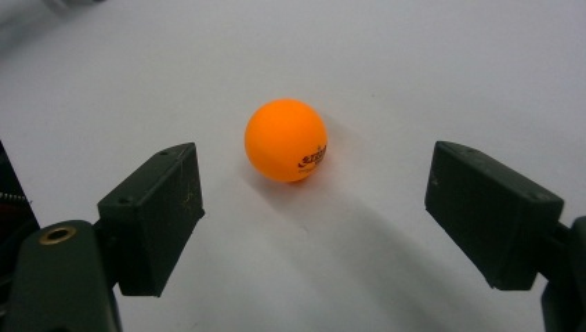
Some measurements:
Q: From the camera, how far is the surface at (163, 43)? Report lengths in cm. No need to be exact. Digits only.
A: 25
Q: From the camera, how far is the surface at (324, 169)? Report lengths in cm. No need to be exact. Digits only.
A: 16
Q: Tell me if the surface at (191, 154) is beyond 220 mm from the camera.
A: No
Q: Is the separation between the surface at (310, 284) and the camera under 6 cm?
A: No
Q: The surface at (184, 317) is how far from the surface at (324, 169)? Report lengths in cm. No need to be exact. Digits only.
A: 9
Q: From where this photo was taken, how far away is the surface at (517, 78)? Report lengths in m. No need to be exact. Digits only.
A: 0.16
